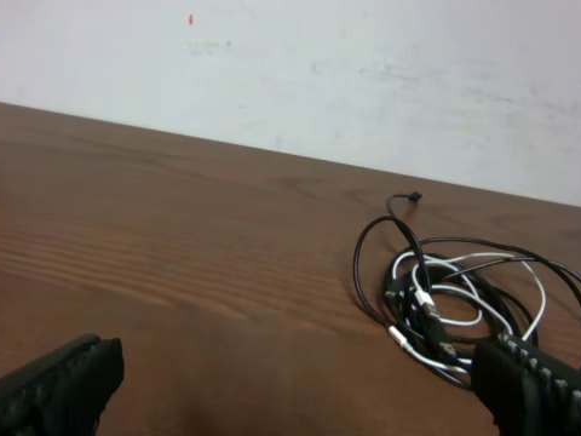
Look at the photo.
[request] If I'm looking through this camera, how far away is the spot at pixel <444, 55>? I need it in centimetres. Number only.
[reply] 52.7
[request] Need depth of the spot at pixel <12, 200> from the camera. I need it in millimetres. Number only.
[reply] 410
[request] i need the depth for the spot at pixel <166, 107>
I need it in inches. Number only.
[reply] 23.7
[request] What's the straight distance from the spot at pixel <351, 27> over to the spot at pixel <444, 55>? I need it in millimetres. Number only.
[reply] 132
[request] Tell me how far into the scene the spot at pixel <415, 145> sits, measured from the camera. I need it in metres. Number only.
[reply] 0.594
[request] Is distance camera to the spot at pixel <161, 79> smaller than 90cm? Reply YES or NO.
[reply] YES
